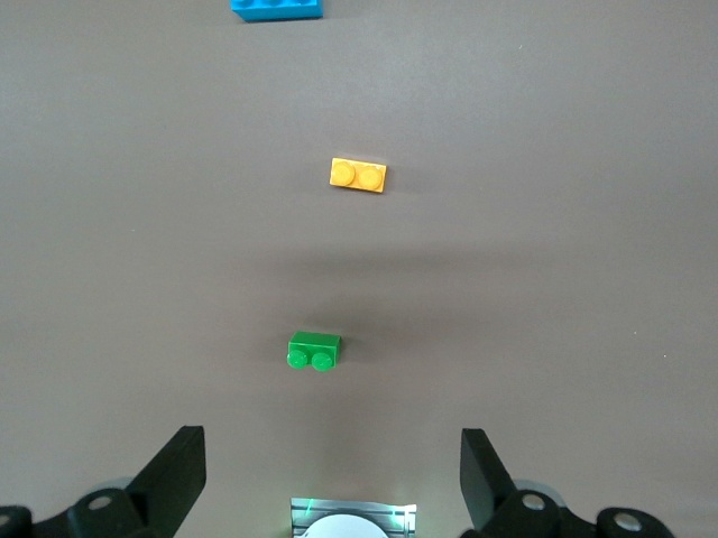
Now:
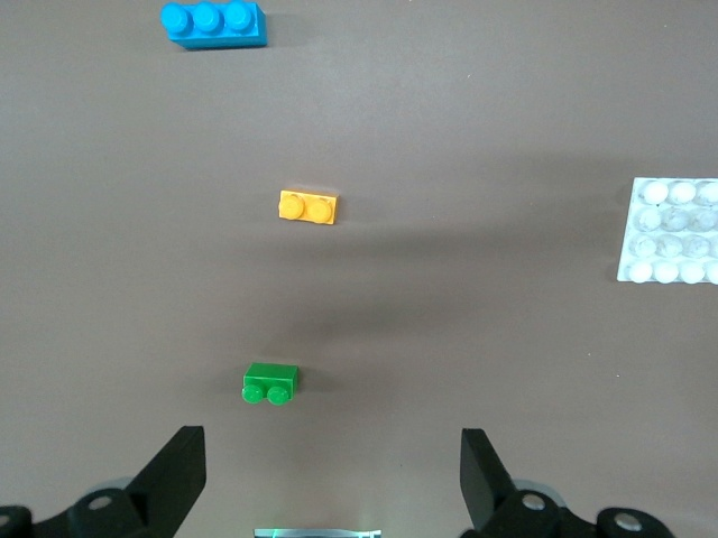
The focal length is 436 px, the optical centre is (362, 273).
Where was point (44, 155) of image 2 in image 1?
[109, 123]
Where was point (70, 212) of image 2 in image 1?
[130, 179]
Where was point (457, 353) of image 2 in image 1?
[499, 327]
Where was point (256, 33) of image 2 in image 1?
[314, 2]
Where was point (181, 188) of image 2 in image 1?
[235, 157]
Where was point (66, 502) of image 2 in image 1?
[115, 461]
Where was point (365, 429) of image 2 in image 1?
[404, 402]
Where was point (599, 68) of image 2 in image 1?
[657, 37]
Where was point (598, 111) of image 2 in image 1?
[654, 81]
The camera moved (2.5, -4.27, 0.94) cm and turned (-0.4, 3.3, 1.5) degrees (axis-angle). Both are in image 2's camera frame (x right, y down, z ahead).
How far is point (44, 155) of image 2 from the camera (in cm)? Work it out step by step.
Match in image 1: (109, 123)
Lens distortion: small
Without the rotation = (109, 123) rotated by (0.4, -3.3, -1.5) degrees = (69, 121)
Shift in y = 121 - 155 = -34 px
Pixels from centre = 121 - 273 = -152 px
Depth = (focal length * move down - pixels from centre * move ahead) / shift = (436 * (-4.27) - (-152) * 0.94) / (-34) = (-1861.72 - (-142.88)) / (-34) = -1718.84 / (-34) = 50.6 cm
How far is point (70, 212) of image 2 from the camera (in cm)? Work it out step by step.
Match in image 1: (130, 179)
Lens distortion: small
Without the rotation = (130, 179) rotated by (0.4, -3.3, -1.5) degrees = (94, 179)
Shift in y = 179 - 212 = -33 px
Pixels from centre = 179 - 273 = -94 px
Depth = (focal length * move down - pixels from centre * move ahead) / shift = (436 * (-4.27) - (-94) * 0.94) / (-33) = (-1861.72 - (-88.36)) / (-33) = -1773.36 / (-33) = 53.7 cm
